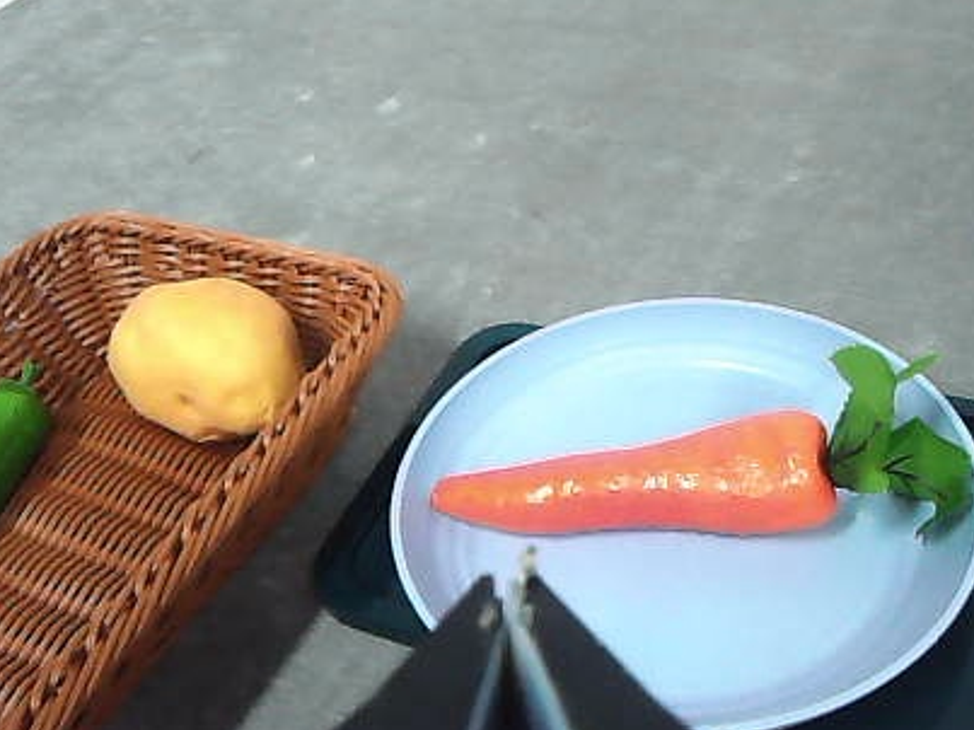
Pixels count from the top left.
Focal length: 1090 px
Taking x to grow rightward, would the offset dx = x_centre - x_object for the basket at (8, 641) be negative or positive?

positive

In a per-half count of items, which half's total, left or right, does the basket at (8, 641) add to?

left

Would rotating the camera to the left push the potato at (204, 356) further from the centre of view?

no

